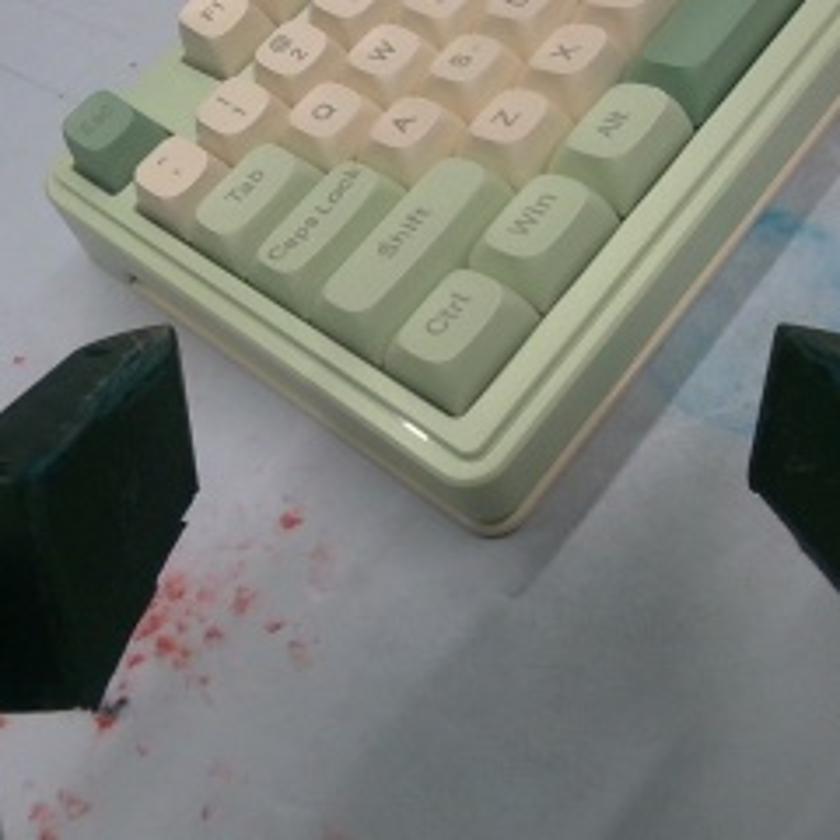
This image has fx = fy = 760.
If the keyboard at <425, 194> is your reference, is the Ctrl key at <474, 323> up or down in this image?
down
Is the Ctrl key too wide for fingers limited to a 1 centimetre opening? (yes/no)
Yes.
